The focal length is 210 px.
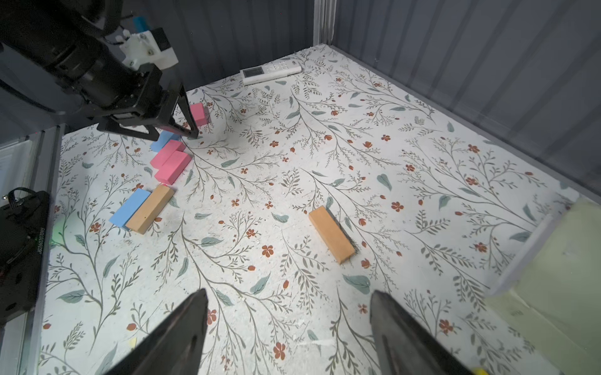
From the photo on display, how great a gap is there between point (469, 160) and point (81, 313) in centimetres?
60.0

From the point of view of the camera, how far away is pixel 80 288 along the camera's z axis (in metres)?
0.272

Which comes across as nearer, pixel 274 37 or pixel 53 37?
pixel 53 37

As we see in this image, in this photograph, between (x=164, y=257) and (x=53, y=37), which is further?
(x=164, y=257)

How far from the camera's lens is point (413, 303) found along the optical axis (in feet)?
0.799

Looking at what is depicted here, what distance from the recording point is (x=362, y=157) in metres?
0.377

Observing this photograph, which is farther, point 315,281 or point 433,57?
point 433,57

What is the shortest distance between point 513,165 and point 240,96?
0.546m

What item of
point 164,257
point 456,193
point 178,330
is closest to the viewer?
point 178,330

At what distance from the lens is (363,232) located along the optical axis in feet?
0.972

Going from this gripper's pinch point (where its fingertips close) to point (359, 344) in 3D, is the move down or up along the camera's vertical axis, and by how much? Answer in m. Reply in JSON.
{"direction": "down", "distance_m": 0.110}

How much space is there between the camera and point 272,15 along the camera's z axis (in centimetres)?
55.9

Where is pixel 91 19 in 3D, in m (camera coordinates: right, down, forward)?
(-0.183, -0.141, 0.192)

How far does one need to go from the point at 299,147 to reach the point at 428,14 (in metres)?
0.382

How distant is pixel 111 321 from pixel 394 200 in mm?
401

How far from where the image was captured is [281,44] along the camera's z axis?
2.036 feet

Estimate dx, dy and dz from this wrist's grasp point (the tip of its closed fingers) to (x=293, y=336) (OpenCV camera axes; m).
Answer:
(0.002, 0.106, 0.136)

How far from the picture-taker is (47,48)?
0.182m

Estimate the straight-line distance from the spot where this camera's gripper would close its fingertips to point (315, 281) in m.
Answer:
0.181

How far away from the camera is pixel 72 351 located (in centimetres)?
23.4

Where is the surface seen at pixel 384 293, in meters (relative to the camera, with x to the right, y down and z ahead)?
(0.041, 0.046, 0.094)

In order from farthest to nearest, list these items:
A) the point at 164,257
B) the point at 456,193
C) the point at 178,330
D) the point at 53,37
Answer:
the point at 456,193 → the point at 164,257 → the point at 53,37 → the point at 178,330

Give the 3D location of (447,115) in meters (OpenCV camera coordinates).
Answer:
(0.322, -0.131, 0.432)

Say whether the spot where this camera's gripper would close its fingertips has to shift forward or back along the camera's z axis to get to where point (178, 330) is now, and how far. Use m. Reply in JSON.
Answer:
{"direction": "back", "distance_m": 0.026}

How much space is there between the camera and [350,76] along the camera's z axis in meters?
0.538

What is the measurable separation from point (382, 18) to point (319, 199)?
0.490 metres

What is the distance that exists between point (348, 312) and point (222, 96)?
49.5cm
